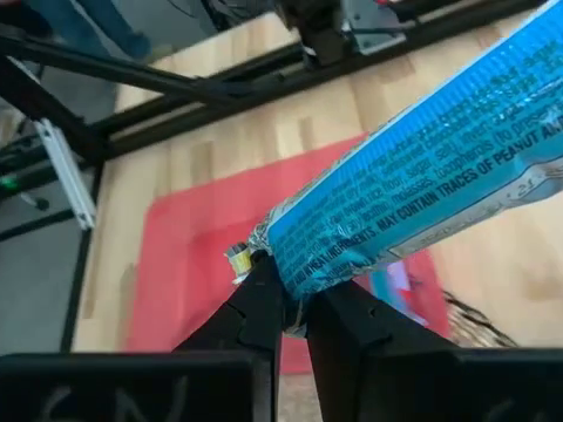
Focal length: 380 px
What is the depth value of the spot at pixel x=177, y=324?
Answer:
around 15.1 in
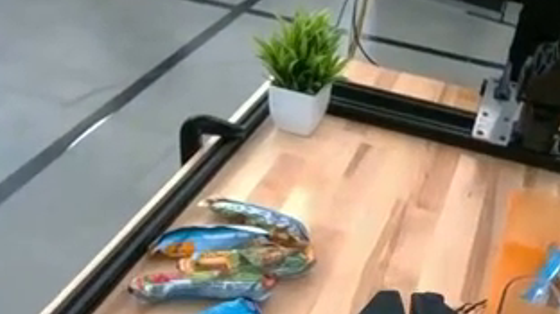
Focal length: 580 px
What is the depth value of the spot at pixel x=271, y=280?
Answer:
around 21.7 in
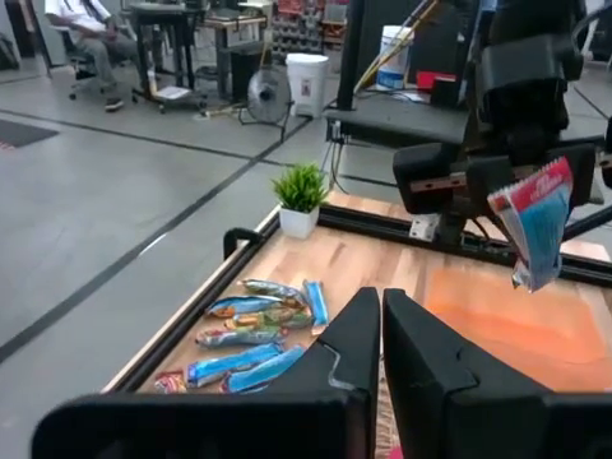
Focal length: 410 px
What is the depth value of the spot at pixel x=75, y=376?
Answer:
around 58.9 in
